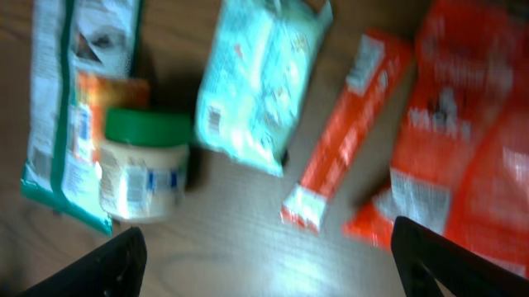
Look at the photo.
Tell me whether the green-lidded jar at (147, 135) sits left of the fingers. yes
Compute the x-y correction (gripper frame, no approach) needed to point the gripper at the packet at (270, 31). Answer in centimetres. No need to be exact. right 1 cm; up 7 cm
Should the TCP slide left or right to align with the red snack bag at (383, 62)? right
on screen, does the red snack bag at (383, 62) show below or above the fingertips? above
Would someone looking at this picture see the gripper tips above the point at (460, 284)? yes
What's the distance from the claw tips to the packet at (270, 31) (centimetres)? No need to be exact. 15 cm
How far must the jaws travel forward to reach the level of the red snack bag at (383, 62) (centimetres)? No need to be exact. 12 cm
